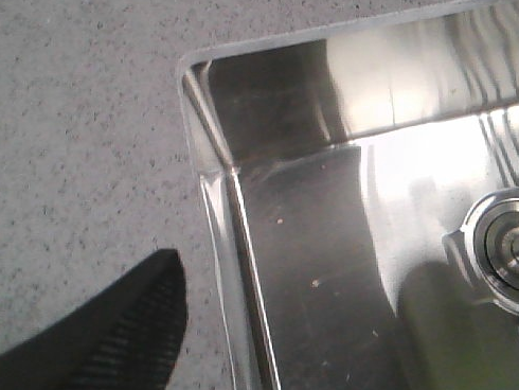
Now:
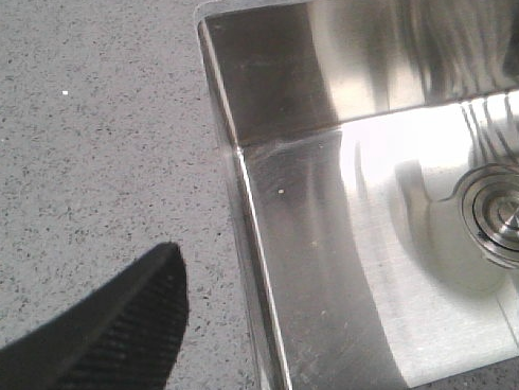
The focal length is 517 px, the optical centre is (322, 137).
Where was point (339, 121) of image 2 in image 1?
[344, 138]
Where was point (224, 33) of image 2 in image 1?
[213, 74]
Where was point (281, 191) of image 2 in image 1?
[280, 221]
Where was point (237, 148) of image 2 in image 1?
[232, 170]
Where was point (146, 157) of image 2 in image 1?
hidden
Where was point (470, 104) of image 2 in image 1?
[489, 116]
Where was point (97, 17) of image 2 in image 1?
[64, 74]
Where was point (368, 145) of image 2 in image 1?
[375, 166]
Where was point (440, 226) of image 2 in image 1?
[448, 263]
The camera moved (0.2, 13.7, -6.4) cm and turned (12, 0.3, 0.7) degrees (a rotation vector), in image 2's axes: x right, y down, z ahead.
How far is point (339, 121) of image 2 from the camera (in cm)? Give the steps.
Same point in image 1: (344, 138)
Lens distortion: small
With the camera's turn undone = (344, 138) rotated by (-12, -0.3, -0.7) degrees = (342, 248)
Disparity in y = 248 - 121 = 127 px
Pixels from centre = 248 - 137 = 111 px
Depth = (focal length × move down - pixels from centre × move ahead) / disparity = (517 × 13.7 - 111 × (-6.4)) / 127 = (7082.9 - (-710.4)) / 127 = 7793.3 / 127 = 61.4 cm
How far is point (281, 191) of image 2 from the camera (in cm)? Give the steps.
Same point in image 1: (280, 221)
Lens distortion: small
With the camera's turn undone = (280, 221) rotated by (-12, -0.3, -0.7) degrees = (276, 338)
Disparity in y = 338 - 191 = 147 px
Pixels from centre = 338 - 137 = 201 px
Depth = (focal length × move down - pixels from centre × move ahead) / disparity = (517 × 13.7 - 201 × (-6.4)) / 147 = (7082.9 - (-1286.4)) / 147 = 8369.3 / 147 = 56.9 cm
